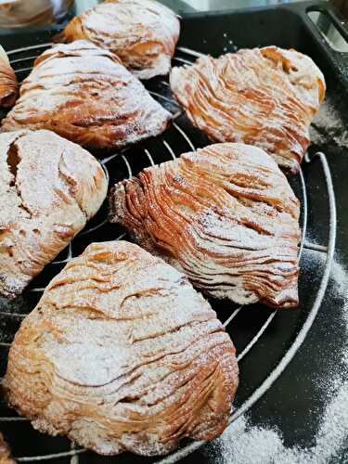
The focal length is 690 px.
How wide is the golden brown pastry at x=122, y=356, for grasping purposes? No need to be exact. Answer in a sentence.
That'd be about 10 centimetres.
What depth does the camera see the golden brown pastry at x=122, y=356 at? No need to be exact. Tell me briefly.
30 centimetres.
